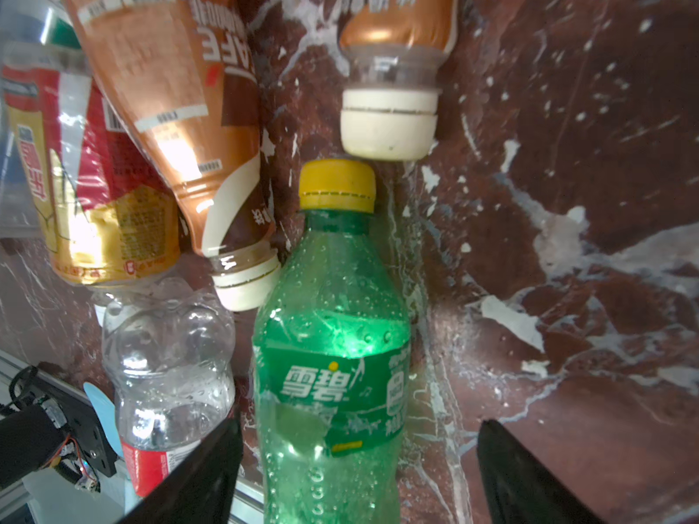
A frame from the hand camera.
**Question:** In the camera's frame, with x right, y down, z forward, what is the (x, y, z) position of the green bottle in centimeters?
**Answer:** -0.8, 1.9, 9.7

